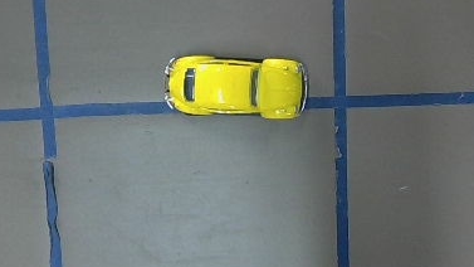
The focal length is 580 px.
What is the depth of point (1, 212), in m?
0.486
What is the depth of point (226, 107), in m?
0.448
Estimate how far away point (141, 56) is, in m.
0.478
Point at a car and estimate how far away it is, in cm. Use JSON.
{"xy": [203, 85], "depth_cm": 44.5}
